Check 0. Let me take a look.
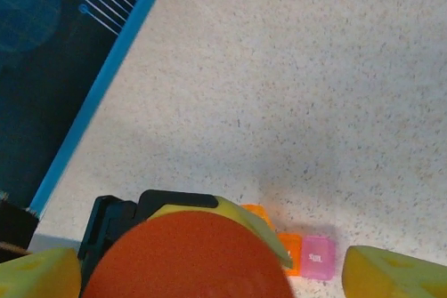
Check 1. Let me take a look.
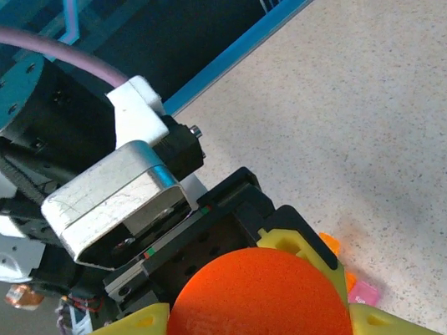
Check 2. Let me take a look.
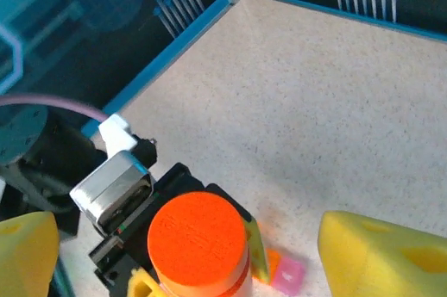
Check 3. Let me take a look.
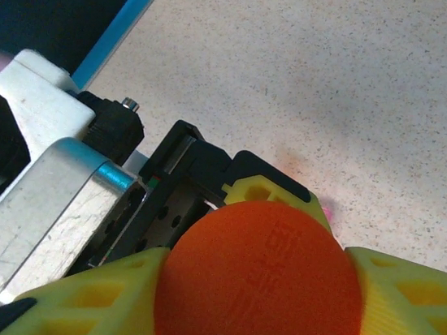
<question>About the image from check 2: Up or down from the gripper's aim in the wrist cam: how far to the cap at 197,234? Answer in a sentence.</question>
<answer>To bring the jaws onto the cap at 197,234 vertically in the wrist view, the gripper should travel 2 inches down.</answer>
